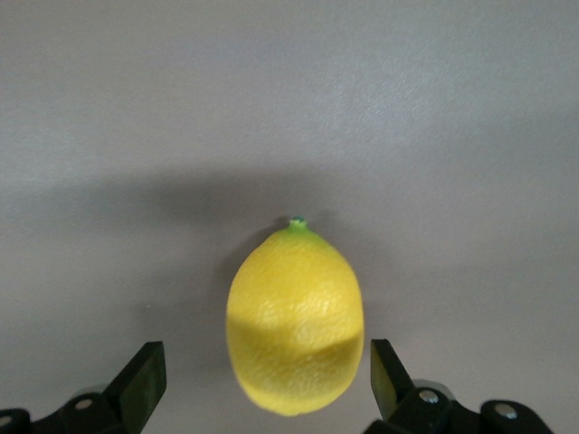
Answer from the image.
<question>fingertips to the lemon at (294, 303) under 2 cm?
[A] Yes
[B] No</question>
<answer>[B] No</answer>
